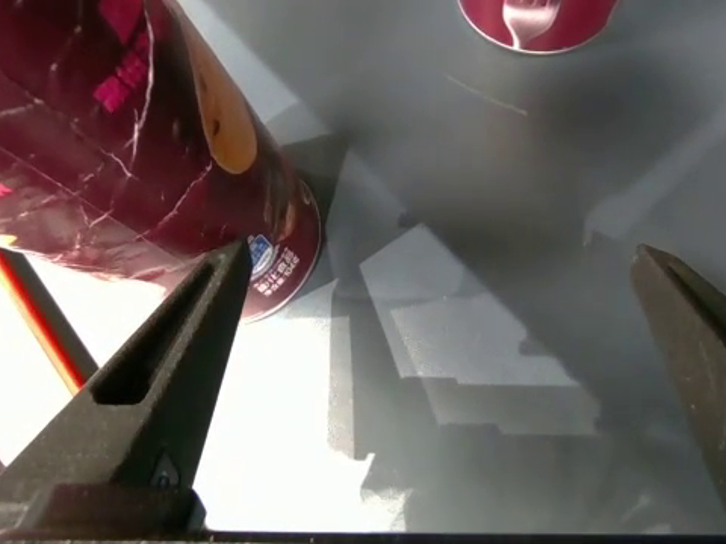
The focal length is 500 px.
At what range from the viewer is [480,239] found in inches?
7.48

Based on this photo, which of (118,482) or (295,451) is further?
(295,451)

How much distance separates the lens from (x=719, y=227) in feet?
0.590

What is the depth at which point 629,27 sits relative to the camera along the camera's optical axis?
0.212 m

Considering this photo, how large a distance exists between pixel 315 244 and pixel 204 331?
0.319 feet

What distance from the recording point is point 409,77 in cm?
21.8

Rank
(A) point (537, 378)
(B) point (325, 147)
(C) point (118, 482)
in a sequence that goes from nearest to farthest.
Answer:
(C) point (118, 482)
(A) point (537, 378)
(B) point (325, 147)

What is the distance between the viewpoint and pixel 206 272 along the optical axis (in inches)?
4.34

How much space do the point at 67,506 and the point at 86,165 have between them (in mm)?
53

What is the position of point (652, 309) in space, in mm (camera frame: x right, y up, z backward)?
(64, -8, -104)

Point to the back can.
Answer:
(534,18)

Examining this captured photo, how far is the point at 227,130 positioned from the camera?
116mm

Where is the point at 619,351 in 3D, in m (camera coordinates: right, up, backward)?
(0.092, -0.029, -0.170)

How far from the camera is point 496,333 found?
0.178 m

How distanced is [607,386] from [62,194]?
166 millimetres

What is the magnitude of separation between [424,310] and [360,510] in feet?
0.234

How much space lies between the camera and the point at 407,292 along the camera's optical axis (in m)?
0.187

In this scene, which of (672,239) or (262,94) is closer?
(672,239)
